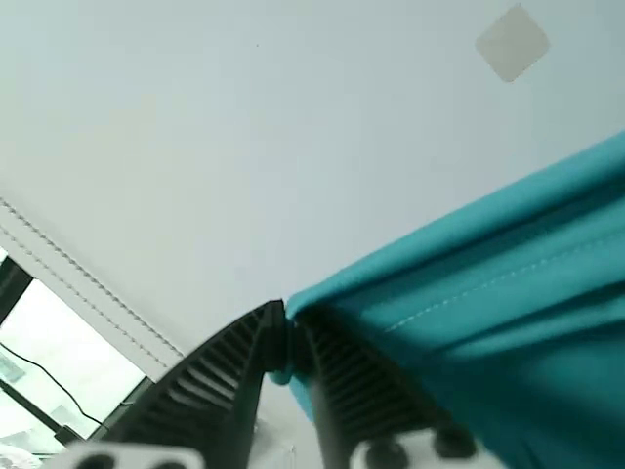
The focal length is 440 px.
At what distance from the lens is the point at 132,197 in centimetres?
50.8

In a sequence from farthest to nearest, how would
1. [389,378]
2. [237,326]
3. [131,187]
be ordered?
[131,187], [237,326], [389,378]

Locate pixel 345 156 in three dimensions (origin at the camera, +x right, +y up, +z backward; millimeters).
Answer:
(37, 84, -469)

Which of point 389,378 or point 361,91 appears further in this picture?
point 361,91

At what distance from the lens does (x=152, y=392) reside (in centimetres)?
9.0

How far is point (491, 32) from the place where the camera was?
410mm

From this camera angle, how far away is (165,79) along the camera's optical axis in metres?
0.460

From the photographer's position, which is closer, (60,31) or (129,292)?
(60,31)

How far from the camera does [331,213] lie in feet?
1.612

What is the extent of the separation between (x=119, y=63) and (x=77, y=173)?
0.135m

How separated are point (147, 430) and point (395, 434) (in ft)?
0.147

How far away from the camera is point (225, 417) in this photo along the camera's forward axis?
0.086 metres

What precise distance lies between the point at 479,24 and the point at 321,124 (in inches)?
6.81

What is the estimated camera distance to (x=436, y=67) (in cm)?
42.9

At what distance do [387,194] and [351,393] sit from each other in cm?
40.1

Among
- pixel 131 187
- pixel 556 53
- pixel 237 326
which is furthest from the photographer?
pixel 131 187

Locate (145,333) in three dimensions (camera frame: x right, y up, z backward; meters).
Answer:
(-0.209, -0.124, -0.559)

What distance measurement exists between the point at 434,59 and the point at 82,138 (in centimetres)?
38.2

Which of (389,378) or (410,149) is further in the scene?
(410,149)

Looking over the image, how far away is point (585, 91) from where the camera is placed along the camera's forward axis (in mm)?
422

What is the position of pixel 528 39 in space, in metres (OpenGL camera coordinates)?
(0.202, 0.181, -0.409)

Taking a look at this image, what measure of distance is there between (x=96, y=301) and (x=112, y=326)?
0.038 meters

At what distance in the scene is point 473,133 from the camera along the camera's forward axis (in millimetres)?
447
